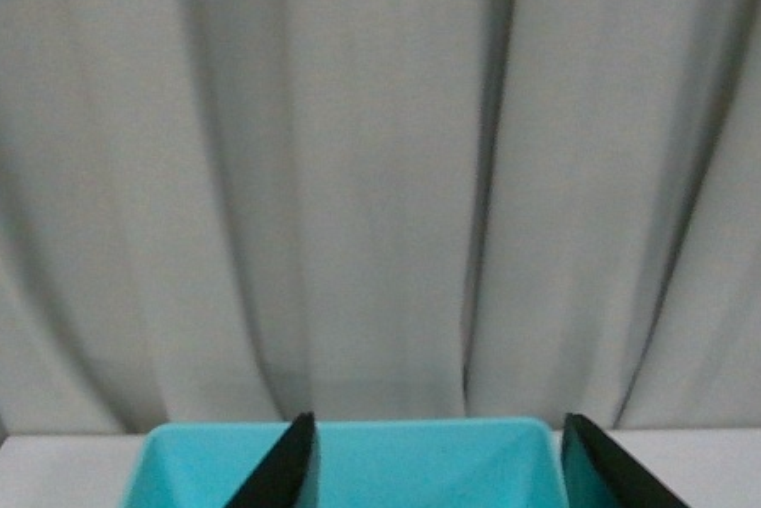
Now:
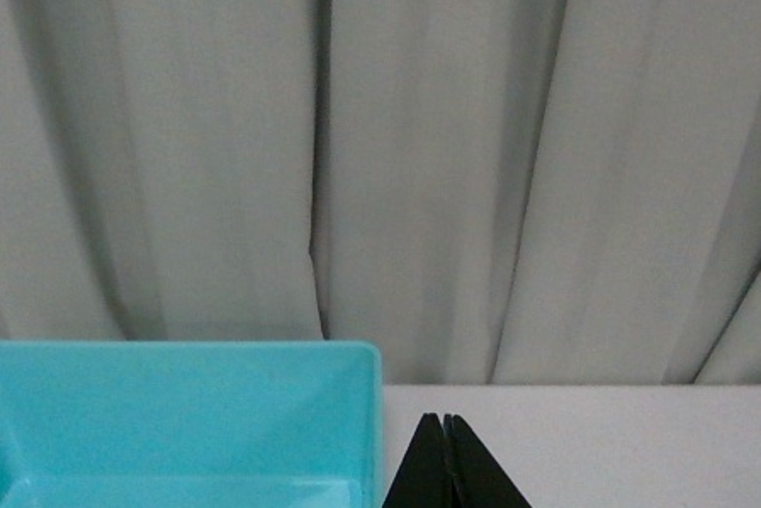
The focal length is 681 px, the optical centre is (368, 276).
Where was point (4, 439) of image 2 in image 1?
[181, 507]
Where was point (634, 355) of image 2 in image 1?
out of view
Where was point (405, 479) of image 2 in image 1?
on the gripper
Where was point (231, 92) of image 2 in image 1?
[403, 182]
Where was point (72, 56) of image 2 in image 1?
[240, 147]
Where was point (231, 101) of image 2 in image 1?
[402, 190]
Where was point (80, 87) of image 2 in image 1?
[246, 174]
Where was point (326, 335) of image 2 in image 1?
[467, 390]
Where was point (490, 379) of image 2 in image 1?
[618, 423]
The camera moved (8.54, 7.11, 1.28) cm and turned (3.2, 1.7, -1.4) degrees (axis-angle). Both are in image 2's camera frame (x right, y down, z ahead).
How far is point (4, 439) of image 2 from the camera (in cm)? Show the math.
Match in image 1: (181, 507)
Lens distortion: small
With the camera's turn undone = (181, 507) rotated by (-3.2, -1.7, 1.4) degrees = (149, 547)
Disparity in x = 149 - 4 = 145 px
Pixels from centre = 149 - 368 = -219 px
Depth = (focal length × move right - pixels from centre × move ahead) / disparity = (681 × 8.54 - (-219) × 1.28) / 145 = (5815.74 - (-280.32)) / 145 = 6096.06 / 145 = 42.0 cm
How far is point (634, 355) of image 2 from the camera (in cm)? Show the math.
Match in image 1: out of view, so can't triangulate
Estimated depth ≈ 50.5 cm
